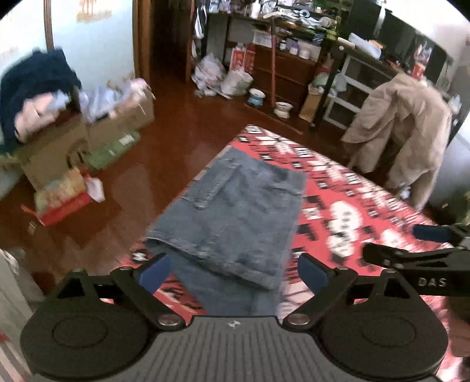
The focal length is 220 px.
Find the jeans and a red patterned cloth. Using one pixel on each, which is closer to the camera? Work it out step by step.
Jeans: pixel (226, 235), depth ≈ 28.4 cm
Red patterned cloth: pixel (346, 211), depth ≈ 37.6 cm
Depths: 28.4 < 37.6
Answer: jeans
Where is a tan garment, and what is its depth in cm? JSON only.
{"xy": [408, 112], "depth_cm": 69.8}
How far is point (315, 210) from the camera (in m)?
0.365
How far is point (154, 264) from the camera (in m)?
0.108
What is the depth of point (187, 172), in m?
1.113
